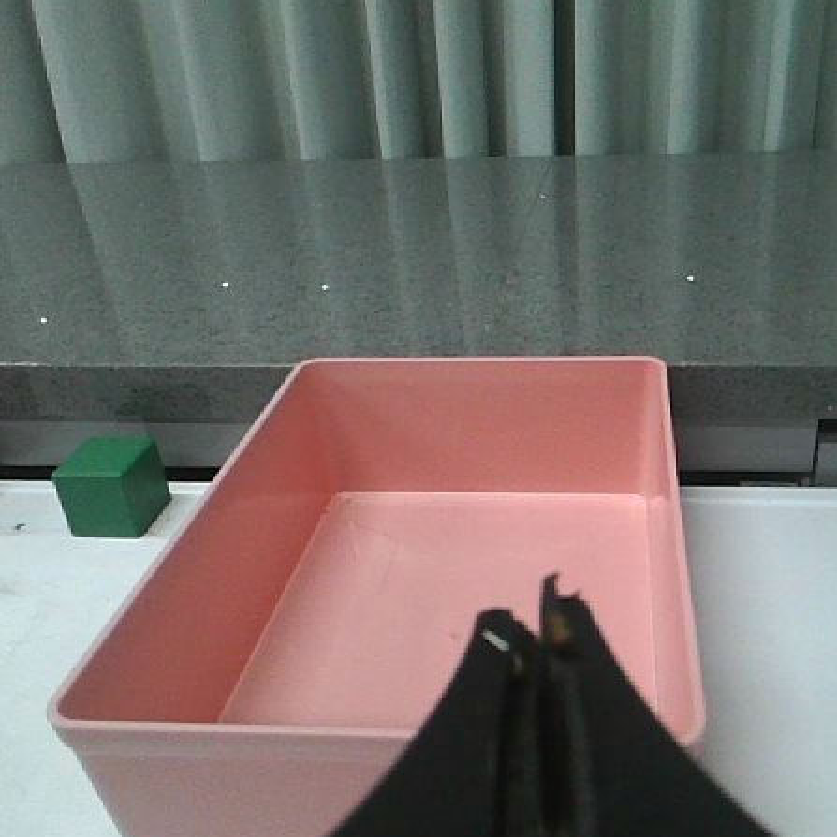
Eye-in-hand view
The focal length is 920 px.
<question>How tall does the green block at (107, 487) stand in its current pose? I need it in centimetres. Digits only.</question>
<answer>5.0</answer>
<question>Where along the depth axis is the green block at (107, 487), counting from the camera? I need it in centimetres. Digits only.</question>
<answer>59.3</answer>
